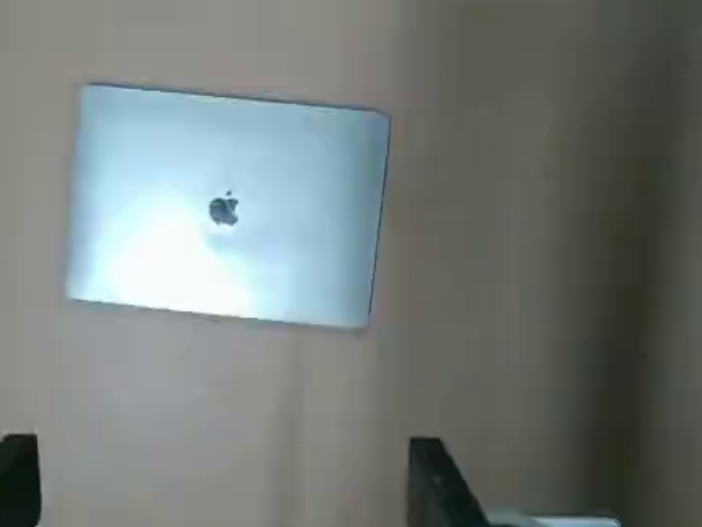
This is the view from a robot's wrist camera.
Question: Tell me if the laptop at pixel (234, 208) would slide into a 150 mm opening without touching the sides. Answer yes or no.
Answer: no

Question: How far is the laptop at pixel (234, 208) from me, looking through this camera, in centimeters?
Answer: approx. 62.9 cm

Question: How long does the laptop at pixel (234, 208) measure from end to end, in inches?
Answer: approx. 12.1 in

